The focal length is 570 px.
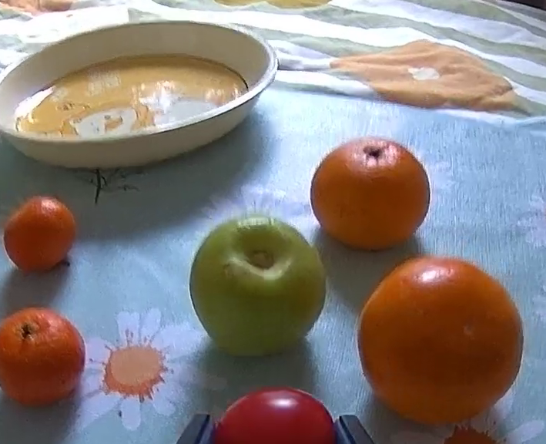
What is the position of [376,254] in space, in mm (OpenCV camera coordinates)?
(49, 15, 272)

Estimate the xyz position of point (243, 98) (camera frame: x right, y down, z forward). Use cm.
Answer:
(-1.7, -7.1, 32.4)

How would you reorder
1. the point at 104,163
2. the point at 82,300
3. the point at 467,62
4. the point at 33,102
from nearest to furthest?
1. the point at 82,300
2. the point at 104,163
3. the point at 33,102
4. the point at 467,62

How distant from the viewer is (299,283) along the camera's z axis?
7.97 inches

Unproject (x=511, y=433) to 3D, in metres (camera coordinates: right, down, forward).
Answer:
(0.091, 0.078, 0.194)

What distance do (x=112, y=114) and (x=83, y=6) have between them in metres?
0.93

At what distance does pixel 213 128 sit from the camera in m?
0.32

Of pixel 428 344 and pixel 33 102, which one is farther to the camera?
pixel 33 102

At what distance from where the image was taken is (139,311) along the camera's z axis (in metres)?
0.24

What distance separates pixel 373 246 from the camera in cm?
26.5

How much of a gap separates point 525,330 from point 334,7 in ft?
3.15

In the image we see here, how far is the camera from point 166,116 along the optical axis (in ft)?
1.20

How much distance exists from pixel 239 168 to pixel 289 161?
2.9 centimetres

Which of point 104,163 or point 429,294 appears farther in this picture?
point 104,163

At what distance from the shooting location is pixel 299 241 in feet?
0.69

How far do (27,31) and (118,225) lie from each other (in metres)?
0.96

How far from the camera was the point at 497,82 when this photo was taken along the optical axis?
83.6 cm

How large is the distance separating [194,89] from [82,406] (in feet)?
0.83

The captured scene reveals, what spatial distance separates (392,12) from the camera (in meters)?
1.07

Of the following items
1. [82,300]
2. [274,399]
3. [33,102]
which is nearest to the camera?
[274,399]

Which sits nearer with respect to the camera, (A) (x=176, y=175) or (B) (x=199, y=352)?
(B) (x=199, y=352)

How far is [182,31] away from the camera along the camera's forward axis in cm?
43.8

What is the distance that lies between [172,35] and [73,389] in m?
0.32
